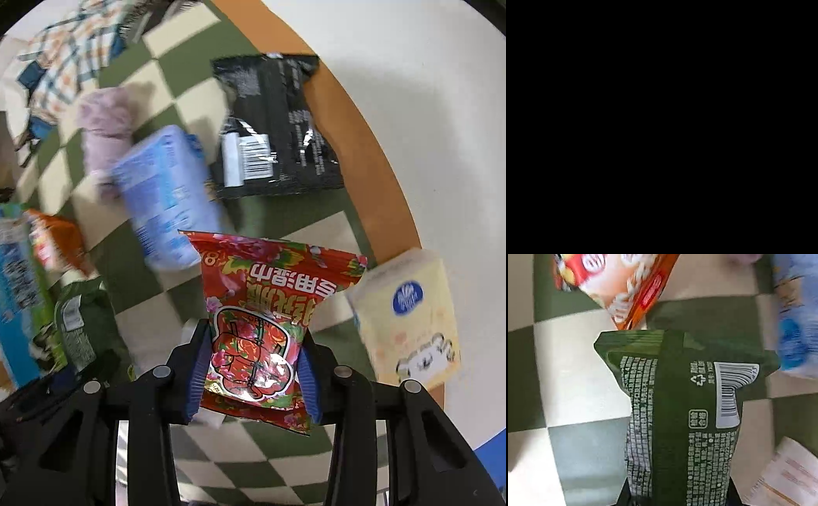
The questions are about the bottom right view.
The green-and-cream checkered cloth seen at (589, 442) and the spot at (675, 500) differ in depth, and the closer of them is the spot at (675, 500).
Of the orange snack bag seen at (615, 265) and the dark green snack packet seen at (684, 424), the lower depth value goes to the dark green snack packet.
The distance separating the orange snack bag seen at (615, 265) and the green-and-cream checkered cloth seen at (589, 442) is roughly 0.108 meters.
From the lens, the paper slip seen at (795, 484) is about 0.161 meters away.
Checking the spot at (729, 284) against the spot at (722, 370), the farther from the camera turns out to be the spot at (729, 284).
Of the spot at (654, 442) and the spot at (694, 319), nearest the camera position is the spot at (654, 442).
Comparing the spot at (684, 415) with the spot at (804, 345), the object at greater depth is the spot at (804, 345).
